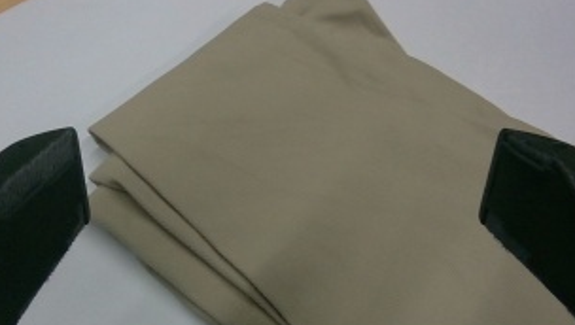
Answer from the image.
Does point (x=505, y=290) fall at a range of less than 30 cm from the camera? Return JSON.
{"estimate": true}
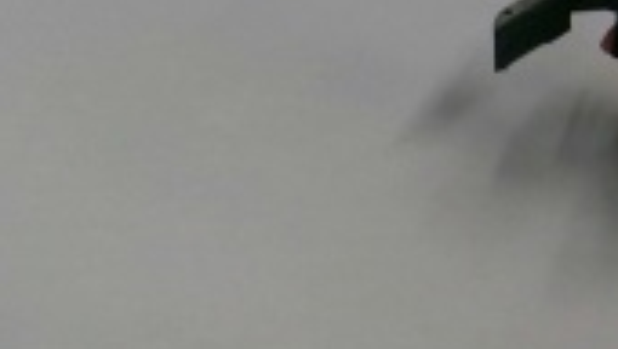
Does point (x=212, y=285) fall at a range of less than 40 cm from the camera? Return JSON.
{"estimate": true}
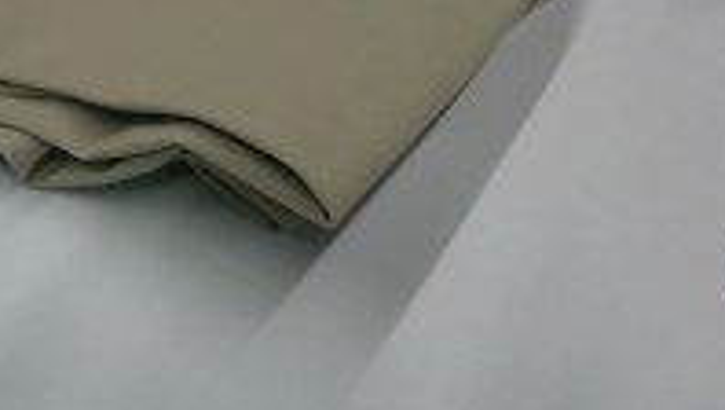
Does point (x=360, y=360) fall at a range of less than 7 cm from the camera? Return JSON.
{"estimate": false}
